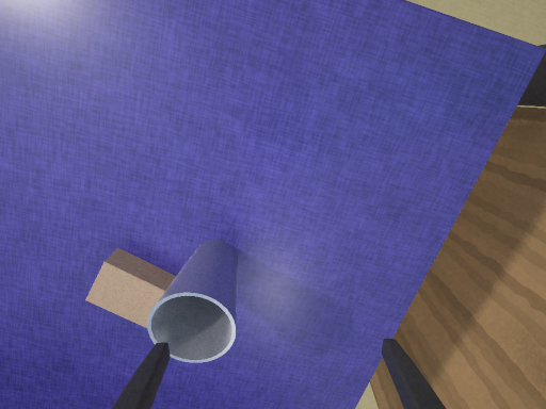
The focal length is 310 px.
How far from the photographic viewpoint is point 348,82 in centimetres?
28.1

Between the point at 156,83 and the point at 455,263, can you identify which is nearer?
the point at 156,83

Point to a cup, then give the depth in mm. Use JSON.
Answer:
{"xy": [194, 316], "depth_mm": 293}

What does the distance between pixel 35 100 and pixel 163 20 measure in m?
0.14

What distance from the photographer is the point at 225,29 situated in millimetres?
266

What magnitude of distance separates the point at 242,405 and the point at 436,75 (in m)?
0.47

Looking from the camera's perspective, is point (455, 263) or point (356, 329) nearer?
point (356, 329)

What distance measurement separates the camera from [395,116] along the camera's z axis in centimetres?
29.1

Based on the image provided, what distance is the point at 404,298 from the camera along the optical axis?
14.30 inches

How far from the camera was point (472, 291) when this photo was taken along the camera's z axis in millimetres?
624

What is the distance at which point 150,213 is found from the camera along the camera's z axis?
32.6cm

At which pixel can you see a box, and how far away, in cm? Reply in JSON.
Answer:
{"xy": [129, 287], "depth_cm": 32.1}

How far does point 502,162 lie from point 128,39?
0.71m

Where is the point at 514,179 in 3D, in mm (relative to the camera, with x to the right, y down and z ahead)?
(471, -49, 597)

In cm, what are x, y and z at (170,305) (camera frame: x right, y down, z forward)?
(-9.3, 9.1, 27.6)

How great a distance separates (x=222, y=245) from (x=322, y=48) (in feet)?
0.70

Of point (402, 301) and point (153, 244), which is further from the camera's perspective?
point (402, 301)

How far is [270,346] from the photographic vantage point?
389 mm

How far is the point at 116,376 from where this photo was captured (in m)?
0.41
